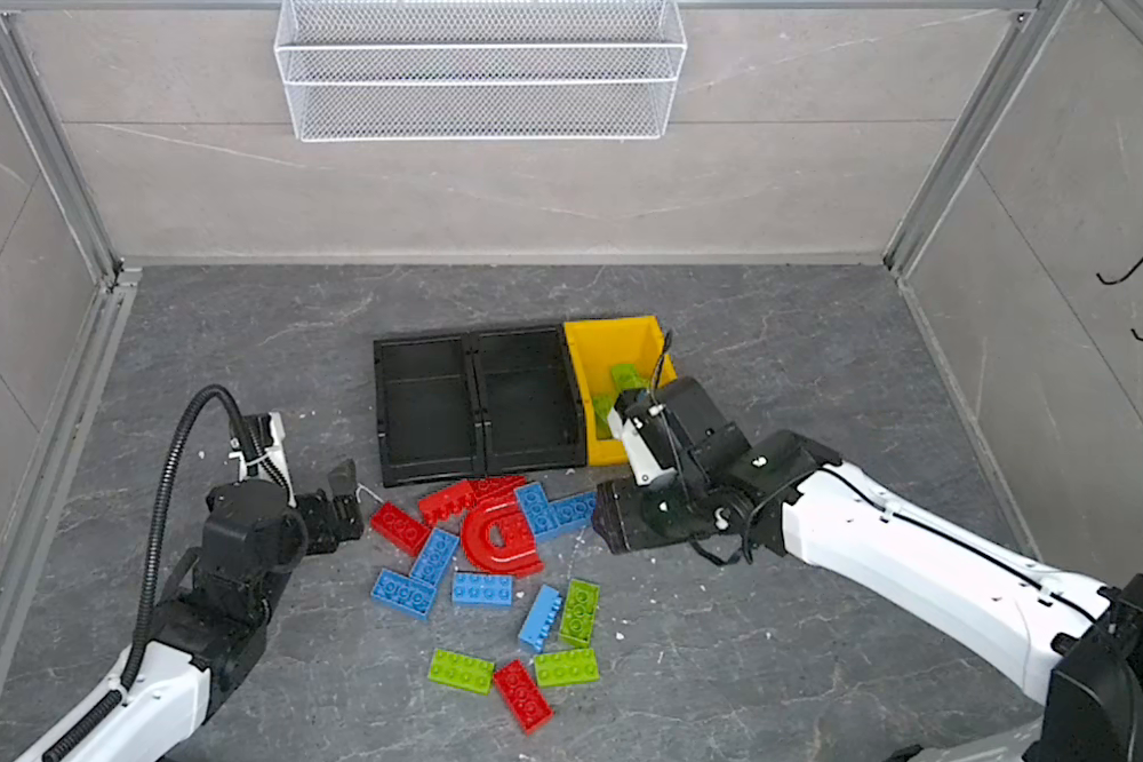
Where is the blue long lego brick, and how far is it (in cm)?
(433, 560), 91.9 cm
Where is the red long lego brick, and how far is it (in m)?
(454, 502), 0.959 m
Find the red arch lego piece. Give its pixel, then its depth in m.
(500, 537), 0.946 m
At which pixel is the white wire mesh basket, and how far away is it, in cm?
(350, 73), 90.3 cm
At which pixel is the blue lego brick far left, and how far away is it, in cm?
(400, 590), 89.8 cm
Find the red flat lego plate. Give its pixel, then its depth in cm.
(410, 534), 93.5 cm
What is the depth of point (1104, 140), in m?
0.876
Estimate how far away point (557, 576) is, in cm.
93.1
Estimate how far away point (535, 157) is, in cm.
112.9
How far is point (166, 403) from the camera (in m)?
1.079
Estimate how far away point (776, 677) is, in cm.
85.9
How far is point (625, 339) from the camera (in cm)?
106.6
